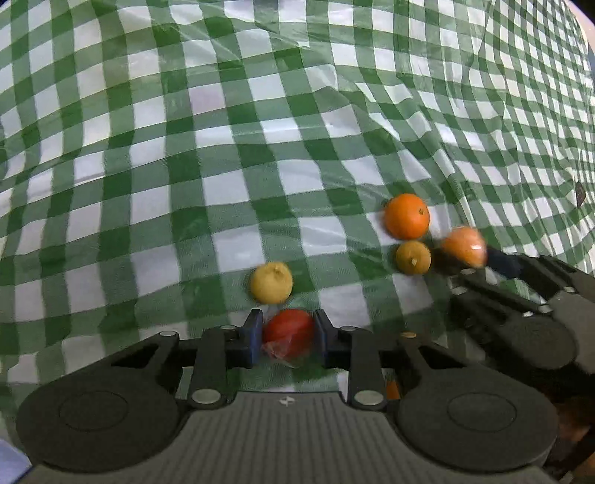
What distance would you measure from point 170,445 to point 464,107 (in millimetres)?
470

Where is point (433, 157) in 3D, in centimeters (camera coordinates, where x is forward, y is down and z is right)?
(25.3, -9.6, 15.2)

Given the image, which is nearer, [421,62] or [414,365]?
[414,365]

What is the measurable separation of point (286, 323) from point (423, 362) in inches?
3.28

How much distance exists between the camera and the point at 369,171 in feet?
0.779

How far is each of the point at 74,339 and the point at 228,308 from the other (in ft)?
0.377

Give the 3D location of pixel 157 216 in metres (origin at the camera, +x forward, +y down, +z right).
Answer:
(0.190, -0.024, -0.098)

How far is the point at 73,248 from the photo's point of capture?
6.60 inches

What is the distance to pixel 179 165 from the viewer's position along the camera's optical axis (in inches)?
8.31

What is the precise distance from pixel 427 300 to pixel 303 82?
239 mm

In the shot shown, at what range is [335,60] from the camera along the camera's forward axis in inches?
10.69

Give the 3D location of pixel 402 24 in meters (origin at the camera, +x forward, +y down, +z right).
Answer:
(0.260, -0.305, 0.154)

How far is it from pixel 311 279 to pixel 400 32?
1.156ft

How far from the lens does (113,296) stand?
6.30 inches

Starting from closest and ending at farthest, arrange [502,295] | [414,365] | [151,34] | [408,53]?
1. [414,365]
2. [502,295]
3. [151,34]
4. [408,53]

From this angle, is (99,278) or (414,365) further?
(99,278)

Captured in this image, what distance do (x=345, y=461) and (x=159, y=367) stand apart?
0.056 meters

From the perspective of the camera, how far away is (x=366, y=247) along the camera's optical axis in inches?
8.10

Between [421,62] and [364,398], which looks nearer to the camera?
[364,398]

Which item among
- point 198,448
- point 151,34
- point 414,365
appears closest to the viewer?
point 198,448

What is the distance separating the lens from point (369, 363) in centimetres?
7.6

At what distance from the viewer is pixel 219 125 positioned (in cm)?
23.5

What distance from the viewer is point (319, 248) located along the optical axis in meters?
0.199
